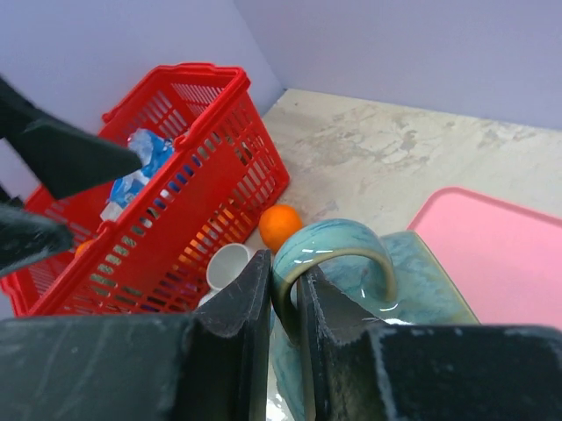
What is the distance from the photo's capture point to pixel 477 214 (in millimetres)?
466

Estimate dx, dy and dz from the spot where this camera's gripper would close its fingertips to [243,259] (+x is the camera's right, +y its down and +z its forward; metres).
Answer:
(-0.069, 0.051, 0.399)

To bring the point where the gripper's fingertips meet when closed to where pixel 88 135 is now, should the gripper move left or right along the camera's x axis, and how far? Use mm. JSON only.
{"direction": "left", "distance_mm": 133}

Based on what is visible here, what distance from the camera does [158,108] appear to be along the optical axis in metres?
0.720

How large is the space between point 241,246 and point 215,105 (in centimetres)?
20.7

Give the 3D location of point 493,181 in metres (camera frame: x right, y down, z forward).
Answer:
(0.291, -0.048, 0.485)

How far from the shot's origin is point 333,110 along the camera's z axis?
74.8 cm

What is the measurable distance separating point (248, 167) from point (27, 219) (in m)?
0.440

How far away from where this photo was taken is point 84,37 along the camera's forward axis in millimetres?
609

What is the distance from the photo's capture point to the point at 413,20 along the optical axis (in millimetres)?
502

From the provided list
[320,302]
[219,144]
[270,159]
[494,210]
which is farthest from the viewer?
[270,159]

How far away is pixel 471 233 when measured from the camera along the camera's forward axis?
0.455 metres

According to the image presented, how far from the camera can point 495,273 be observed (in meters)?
0.416

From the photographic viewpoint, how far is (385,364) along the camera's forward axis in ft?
0.102

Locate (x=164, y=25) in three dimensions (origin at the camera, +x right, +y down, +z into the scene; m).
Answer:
(-0.247, -0.381, 0.685)

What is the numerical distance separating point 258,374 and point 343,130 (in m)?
0.660

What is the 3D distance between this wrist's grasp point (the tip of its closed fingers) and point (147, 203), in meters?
0.361

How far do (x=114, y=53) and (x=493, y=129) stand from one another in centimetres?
68.2

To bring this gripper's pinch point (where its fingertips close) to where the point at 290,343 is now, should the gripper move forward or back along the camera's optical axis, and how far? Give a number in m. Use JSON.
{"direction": "back", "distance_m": 0.027}

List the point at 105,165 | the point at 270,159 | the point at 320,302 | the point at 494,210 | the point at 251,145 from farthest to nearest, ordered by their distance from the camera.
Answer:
the point at 270,159
the point at 251,145
the point at 494,210
the point at 105,165
the point at 320,302

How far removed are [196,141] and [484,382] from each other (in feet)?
1.574

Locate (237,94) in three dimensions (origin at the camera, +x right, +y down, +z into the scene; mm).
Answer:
(-73, -176, 498)

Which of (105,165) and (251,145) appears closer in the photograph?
(105,165)

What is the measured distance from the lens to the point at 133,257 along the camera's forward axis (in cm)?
48.0

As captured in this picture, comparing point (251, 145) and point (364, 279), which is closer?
point (364, 279)

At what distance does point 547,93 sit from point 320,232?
503mm
